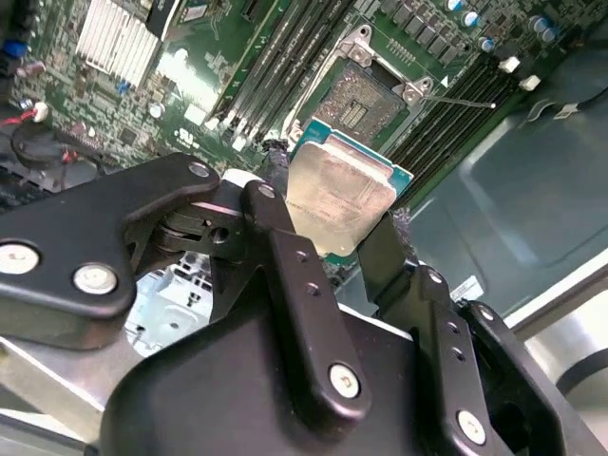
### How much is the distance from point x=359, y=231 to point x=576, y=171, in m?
0.137

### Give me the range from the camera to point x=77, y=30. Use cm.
25.0

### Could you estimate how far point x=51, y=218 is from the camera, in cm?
6.6

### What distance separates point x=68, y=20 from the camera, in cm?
24.8

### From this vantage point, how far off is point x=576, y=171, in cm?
20.0

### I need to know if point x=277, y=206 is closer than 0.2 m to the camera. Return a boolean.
True

